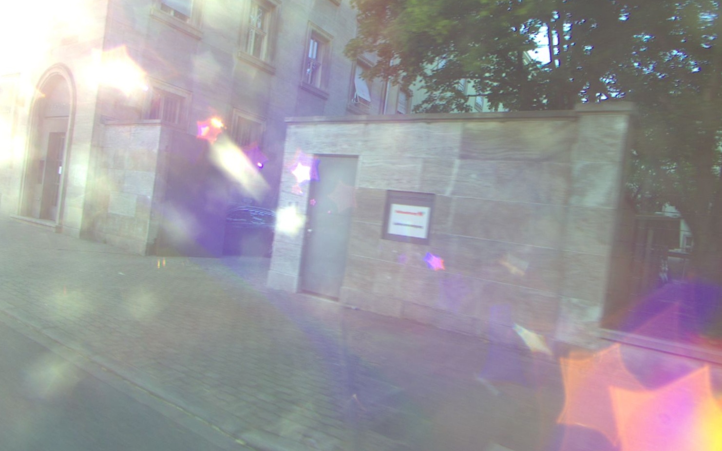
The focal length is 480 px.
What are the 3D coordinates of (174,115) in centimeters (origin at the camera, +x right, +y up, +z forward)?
(-680, 385, 1726)

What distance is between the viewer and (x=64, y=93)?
13913 millimetres

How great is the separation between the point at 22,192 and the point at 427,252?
13.4 meters

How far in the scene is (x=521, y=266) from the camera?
6648 millimetres

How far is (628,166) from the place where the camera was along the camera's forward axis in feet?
20.0

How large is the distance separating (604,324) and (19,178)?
16.4 m

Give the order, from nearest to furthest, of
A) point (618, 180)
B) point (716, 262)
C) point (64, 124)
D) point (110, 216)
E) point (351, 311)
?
point (618, 180) < point (716, 262) < point (351, 311) < point (110, 216) < point (64, 124)

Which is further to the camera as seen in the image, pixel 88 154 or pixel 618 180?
pixel 88 154

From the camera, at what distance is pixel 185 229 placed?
39.6ft

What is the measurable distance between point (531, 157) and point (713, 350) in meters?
2.97

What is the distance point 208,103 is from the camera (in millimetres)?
15420

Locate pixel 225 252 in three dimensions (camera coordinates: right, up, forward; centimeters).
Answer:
(-429, -82, 1511)

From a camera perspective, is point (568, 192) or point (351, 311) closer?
point (568, 192)

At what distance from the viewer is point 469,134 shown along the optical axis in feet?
23.4

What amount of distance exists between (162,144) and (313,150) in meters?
4.77

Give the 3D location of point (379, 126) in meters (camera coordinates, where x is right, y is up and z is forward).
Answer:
(0.31, 1.59, 8.03)

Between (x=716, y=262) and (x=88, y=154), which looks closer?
(x=716, y=262)

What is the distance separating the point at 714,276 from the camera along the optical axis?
642cm

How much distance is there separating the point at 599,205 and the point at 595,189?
20 centimetres

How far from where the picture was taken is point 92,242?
12448mm

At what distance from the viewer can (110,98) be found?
41.8 feet

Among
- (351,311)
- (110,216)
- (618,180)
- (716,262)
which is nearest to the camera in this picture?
(618,180)

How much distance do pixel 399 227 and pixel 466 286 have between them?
144 centimetres
